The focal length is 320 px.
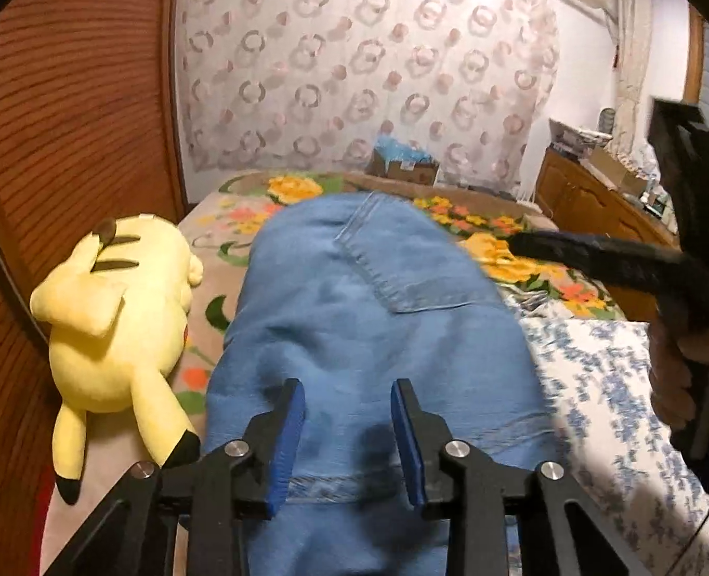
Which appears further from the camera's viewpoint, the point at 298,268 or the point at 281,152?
the point at 281,152

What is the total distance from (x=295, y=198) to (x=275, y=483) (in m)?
1.02

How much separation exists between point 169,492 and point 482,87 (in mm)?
2089

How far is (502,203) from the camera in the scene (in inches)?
51.33

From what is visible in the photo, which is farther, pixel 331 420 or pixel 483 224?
pixel 483 224

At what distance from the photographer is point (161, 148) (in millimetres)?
768

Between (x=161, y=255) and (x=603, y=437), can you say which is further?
(x=161, y=255)

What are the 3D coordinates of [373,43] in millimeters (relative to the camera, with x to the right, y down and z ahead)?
(113, -1346, 1389)

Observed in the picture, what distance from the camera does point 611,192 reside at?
1245 millimetres

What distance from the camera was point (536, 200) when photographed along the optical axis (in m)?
1.94

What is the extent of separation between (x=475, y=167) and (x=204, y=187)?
5.646 feet

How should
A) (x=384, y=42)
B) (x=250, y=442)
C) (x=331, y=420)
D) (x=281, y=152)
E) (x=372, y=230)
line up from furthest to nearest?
1. (x=281, y=152)
2. (x=384, y=42)
3. (x=372, y=230)
4. (x=331, y=420)
5. (x=250, y=442)

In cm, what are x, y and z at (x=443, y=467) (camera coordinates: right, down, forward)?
(2.3, 4.5, 7.0)

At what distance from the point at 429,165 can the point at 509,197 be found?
64.5 centimetres

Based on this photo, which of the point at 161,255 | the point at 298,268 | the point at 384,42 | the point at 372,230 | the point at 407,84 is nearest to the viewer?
the point at 298,268

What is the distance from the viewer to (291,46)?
1.36 m

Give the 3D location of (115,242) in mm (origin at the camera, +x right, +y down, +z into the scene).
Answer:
(-403, -85, 432)

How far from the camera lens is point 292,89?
59.87 inches

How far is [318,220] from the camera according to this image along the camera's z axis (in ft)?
0.73

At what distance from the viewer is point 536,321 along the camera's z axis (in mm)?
315

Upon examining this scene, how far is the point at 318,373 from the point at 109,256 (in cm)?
47.5

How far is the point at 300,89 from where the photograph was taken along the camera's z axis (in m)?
1.52

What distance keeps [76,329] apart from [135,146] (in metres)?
0.60
